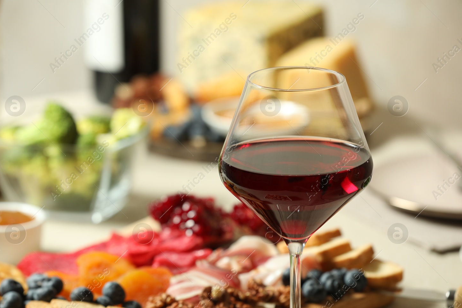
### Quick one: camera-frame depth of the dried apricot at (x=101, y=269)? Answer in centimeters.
That's 59.2cm.

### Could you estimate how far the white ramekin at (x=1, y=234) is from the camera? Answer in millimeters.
Close to 633mm.

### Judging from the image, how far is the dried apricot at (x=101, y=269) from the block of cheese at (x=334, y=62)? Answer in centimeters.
It's about 47.5cm.

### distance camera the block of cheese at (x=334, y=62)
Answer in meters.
Close to 0.957m.

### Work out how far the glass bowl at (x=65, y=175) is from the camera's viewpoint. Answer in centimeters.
Close to 71.2cm.

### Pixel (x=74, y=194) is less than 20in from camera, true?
no

